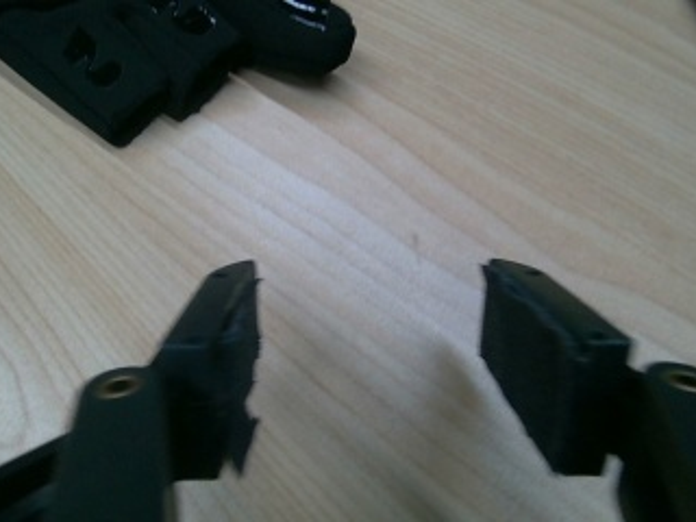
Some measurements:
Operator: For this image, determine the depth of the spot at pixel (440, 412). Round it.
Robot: About 11 cm.
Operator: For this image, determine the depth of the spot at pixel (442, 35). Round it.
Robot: About 17 cm.
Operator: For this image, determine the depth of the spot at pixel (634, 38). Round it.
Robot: About 17 cm.
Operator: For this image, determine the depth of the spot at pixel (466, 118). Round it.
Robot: About 15 cm.
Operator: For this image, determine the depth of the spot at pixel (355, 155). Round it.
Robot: About 15 cm.
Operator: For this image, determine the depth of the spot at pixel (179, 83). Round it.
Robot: About 15 cm.
